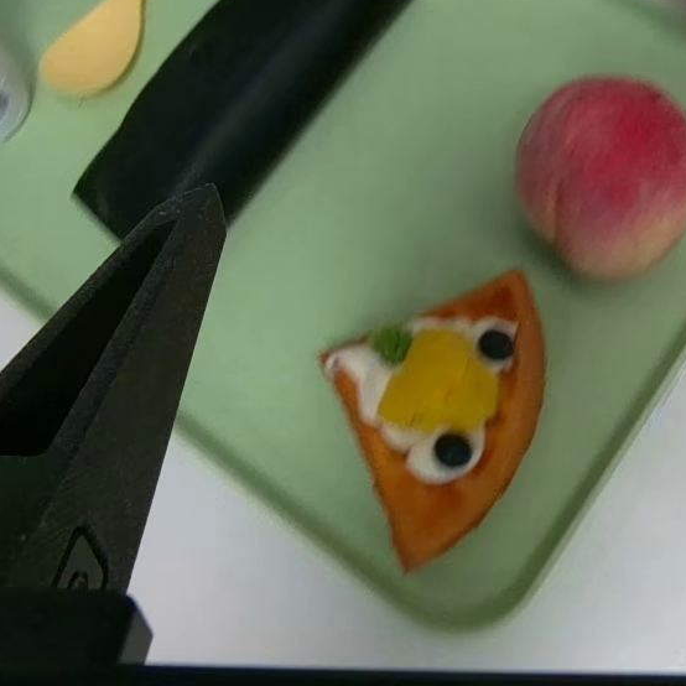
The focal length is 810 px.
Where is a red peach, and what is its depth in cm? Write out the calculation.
Location: (609, 173)
Opposite edges: (542, 104), (678, 240)
Span in pixels = sqrt((678 - 542)**2 + (240 - 104)**2) = 192 px
Physical span ~ 7.0 cm
Depth = focal length * physical span / span in pixels = 810 * 7.0 / 192 = 29.5 cm
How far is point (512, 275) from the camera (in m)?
0.301
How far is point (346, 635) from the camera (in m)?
0.300
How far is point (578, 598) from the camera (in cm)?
29.7
